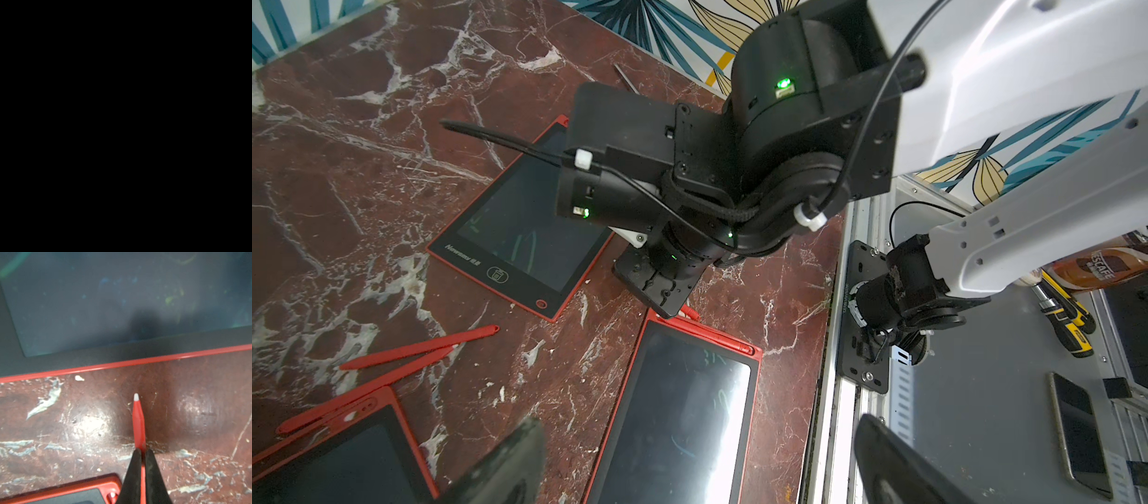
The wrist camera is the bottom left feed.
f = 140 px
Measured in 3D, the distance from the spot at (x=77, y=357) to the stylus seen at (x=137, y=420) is 2.0 inches.
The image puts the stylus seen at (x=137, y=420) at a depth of 3.6 inches.
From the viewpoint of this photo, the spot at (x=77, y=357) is 3.3 inches away.
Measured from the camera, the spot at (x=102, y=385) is 3.6 inches away.
